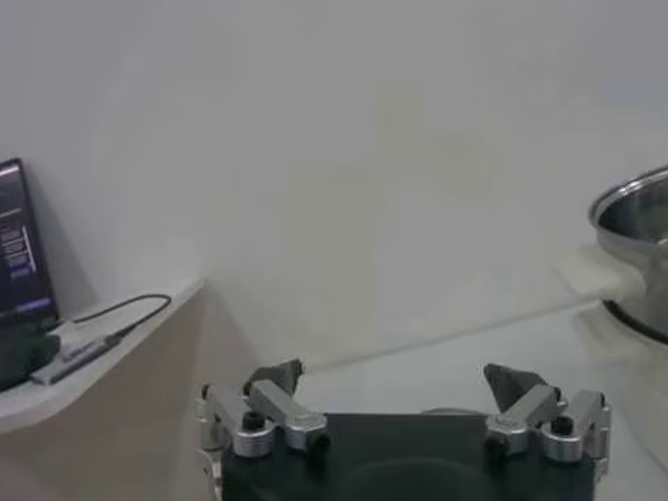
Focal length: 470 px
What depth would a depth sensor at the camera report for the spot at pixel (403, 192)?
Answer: ~679 millimeters
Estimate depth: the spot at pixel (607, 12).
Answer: ~575 millimeters
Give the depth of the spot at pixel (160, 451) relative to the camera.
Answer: ~865 millimeters
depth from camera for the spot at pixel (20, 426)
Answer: ~440 millimeters
